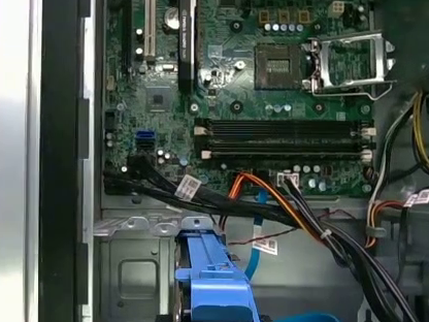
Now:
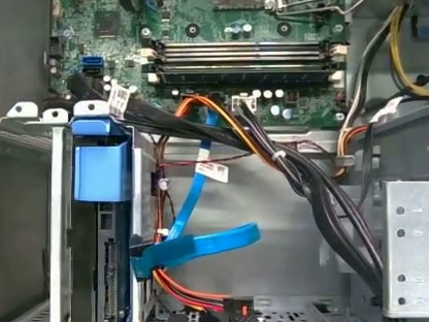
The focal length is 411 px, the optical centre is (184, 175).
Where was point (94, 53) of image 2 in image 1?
[146, 126]
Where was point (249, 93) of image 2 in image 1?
[291, 169]
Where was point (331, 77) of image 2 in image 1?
[363, 157]
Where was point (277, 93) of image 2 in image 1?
[315, 168]
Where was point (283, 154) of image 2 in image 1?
[329, 232]
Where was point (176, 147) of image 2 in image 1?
hidden
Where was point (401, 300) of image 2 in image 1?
out of view
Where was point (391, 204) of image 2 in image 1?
out of view
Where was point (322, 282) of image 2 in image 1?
out of view
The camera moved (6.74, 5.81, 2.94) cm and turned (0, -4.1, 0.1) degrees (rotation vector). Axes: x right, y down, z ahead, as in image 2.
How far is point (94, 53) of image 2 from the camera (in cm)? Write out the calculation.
Same point in image 1: (146, 126)
Lens distortion: small
Without the rotation = (146, 126) rotated by (0, 4.1, -0.1) degrees = (175, 126)
Disparity in x = 175 - 94 = 81 px
Pixels from centre = 175 - 184 = -9 px
Depth = (focal length * move right - pixels from centre * move ahead) / disparity = (411 * 6.74 - (-9) * 2.94) / 81 = (2770.14 - (-26.46)) / 81 = 2796.6 / 81 = 34.5 cm
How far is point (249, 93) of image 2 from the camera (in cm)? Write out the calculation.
Same point in image 1: (291, 169)
Lens distortion: small
Without the rotation = (291, 169) rotated by (0, 4.1, -0.1) degrees = (323, 169)
Disparity in y = 169 - 93 = 76 px
Pixels from centre = 169 - 175 = -6 px
Depth = (focal length * move down - pixels from centre * move ahead) / disparity = (411 * 5.81 - (-6) * 2.94) / 76 = (2387.91 - (-17.64)) / 76 = 2405.55 / 76 = 31.7 cm
